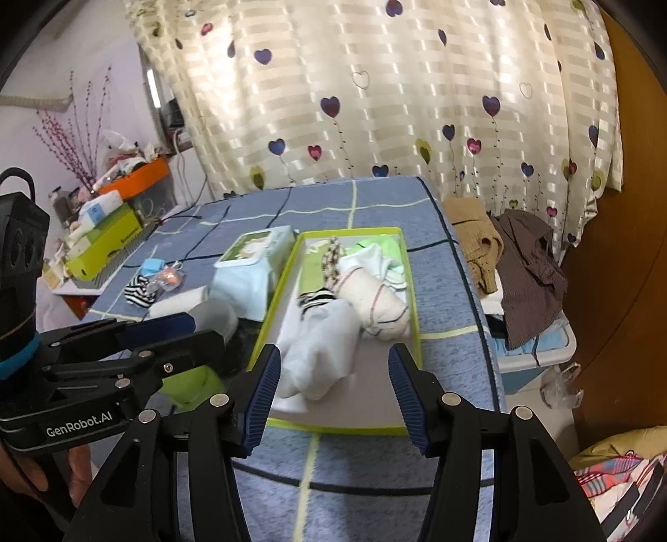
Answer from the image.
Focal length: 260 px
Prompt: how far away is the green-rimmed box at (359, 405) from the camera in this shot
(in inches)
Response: 8.4

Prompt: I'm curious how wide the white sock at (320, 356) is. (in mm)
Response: 54

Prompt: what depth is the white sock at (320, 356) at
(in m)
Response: 0.205

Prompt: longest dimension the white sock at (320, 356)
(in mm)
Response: 89

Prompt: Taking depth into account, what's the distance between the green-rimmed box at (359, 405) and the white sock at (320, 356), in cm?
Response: 6.1

